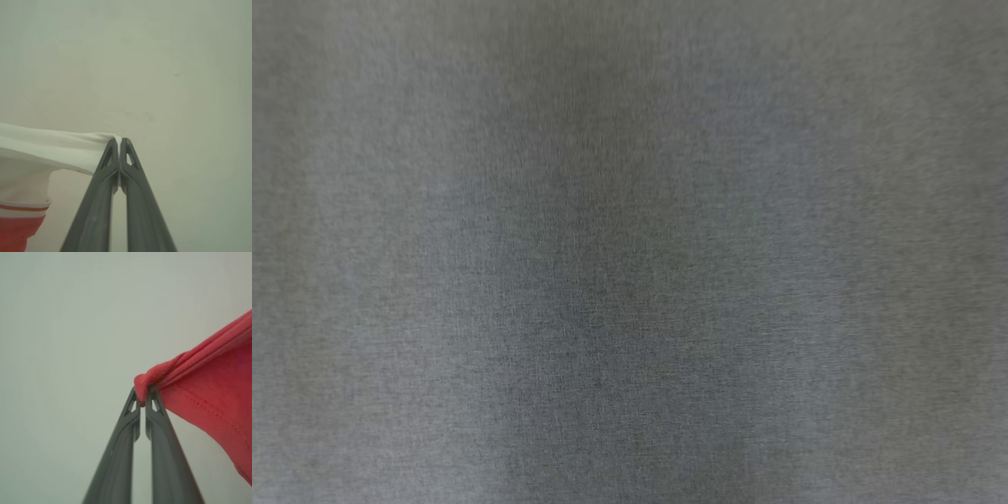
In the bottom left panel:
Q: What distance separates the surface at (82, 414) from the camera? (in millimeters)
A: The camera is 369 mm from the surface at (82, 414).
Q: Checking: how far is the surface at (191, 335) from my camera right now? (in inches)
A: 12.9 in from the camera.
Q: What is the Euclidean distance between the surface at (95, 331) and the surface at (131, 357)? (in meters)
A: About 0.091 m apart.
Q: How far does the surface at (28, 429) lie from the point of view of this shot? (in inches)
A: It's about 15.7 in away.
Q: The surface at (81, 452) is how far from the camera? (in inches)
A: The depth is 14.8 in.
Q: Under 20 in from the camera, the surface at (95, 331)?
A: yes
